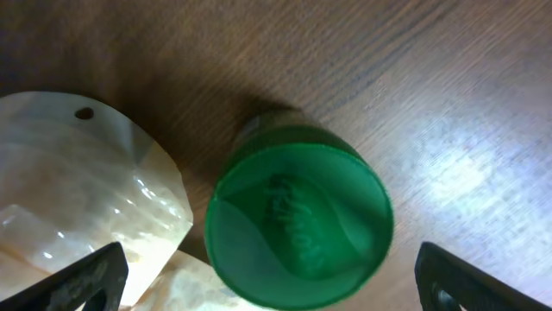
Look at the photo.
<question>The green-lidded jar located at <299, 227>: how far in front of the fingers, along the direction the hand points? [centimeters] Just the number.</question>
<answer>0.7</answer>
